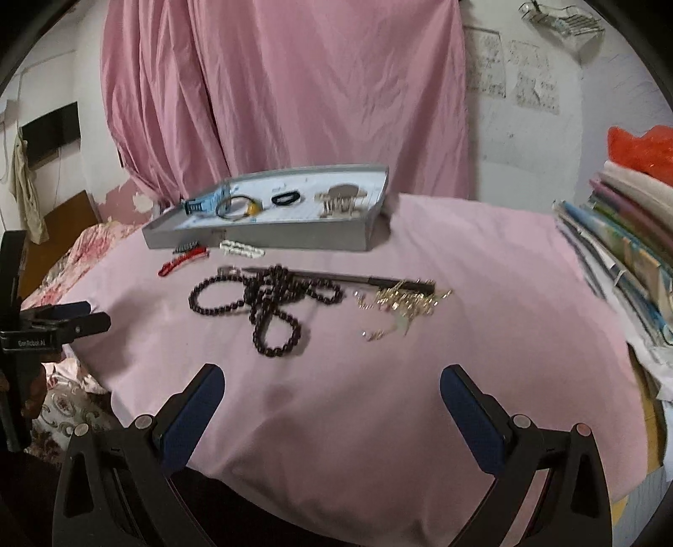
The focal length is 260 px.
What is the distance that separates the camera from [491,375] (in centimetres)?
12.4

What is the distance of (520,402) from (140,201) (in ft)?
6.726

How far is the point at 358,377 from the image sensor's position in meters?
0.138

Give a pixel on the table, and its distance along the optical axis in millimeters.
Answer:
(483, 337), 146 millimeters

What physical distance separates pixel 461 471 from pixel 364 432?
5.3 centimetres

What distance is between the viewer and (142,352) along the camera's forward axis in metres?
0.164

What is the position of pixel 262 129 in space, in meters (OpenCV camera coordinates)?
(-0.269, -0.625, 0.824)

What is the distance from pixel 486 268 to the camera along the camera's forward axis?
0.200 metres

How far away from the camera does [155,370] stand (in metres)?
0.149

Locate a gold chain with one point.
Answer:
(399, 301)

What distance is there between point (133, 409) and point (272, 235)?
20.3 cm

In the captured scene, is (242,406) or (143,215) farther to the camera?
(143,215)

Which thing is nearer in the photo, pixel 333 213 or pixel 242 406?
pixel 242 406

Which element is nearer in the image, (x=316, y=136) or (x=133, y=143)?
(x=316, y=136)

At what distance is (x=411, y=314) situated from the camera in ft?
0.538

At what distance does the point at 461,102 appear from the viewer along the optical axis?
0.556 m

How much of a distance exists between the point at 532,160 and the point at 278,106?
0.946m

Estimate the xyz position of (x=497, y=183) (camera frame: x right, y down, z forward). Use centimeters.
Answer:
(59.0, -39.0, 72.8)

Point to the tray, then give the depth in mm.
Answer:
[260,238], 260 mm

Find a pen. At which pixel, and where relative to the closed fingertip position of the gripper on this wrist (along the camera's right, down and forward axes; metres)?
[336,278], offset (0.002, -0.048, 0.072)

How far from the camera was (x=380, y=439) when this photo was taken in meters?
0.108
